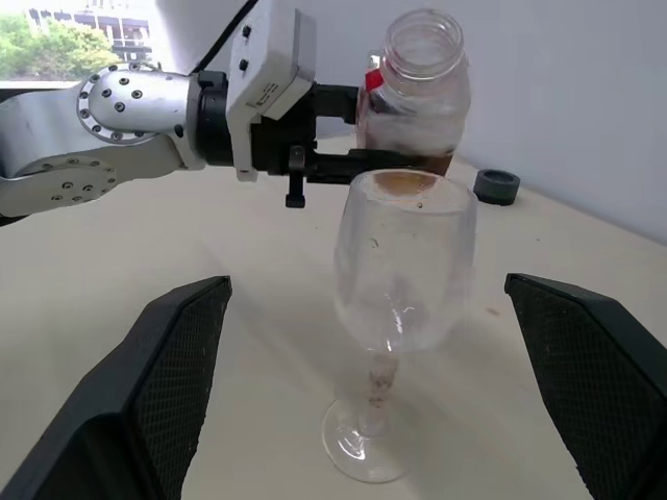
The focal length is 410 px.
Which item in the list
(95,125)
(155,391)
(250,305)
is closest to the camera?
(155,391)

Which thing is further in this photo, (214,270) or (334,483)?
(214,270)

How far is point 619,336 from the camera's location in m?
0.067

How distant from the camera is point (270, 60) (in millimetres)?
182

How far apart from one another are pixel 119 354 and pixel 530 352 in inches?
3.35

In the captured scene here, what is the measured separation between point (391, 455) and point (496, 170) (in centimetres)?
52.9

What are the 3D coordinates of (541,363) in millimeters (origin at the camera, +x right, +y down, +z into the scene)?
(46, 24, 88)

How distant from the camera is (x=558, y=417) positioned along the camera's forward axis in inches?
3.19

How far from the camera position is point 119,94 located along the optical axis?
0.231 meters

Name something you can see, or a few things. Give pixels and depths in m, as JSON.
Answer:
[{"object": "little amber drink", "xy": [417, 158], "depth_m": 0.235}]

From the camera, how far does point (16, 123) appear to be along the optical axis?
0.744ft

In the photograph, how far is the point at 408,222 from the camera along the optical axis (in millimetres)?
174

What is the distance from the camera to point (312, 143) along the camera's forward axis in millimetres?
240

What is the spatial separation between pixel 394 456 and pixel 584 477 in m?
0.204

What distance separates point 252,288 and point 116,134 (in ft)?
0.645

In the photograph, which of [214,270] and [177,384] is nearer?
[177,384]

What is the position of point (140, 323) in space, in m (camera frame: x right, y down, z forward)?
(-0.033, 0.013, 0.072)

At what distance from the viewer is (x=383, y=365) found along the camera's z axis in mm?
228
